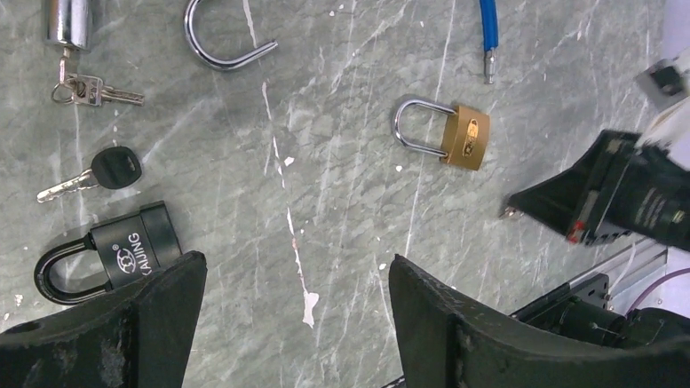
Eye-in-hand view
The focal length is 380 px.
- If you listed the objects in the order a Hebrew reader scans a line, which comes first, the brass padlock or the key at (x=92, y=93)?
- the brass padlock
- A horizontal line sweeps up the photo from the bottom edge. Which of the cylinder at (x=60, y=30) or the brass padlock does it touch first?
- the brass padlock
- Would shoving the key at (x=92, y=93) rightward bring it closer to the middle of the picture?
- yes
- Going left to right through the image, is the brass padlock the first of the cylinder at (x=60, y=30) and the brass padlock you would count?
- no
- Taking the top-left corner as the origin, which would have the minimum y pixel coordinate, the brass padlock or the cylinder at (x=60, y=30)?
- the cylinder
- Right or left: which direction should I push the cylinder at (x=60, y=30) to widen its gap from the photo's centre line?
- left
